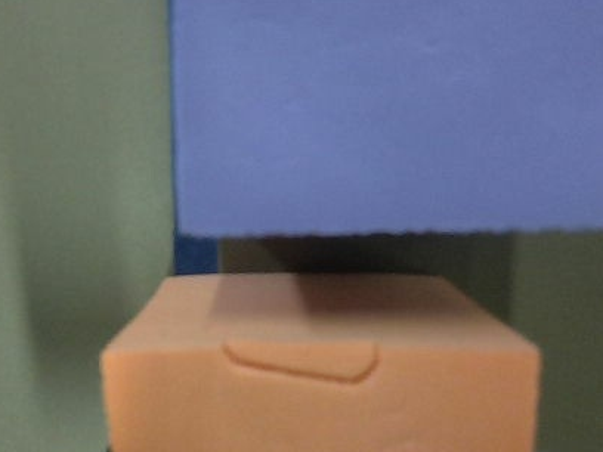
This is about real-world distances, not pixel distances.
Q: How distant is the spot at (x=373, y=309) from the spot at (x=575, y=2)? A rough figure will do.
A: 6 cm
Q: Please tell me the depth of the spot at (x=83, y=24) as seen from the camera. A rough figure will do.
A: 15 cm
Q: Which of the two, the spot at (x=445, y=325) or the spot at (x=575, y=2), is further from the camera?
A: the spot at (x=445, y=325)
Q: What's the distance from my viewpoint to the spot at (x=340, y=226)? A rough figure will do.
A: 9 cm
Q: what is distance of the spot at (x=550, y=183) to the camera
A rough figure will do.
A: 9 cm
Q: the spot at (x=373, y=309) further from lens than the spot at (x=351, y=89)
A: yes
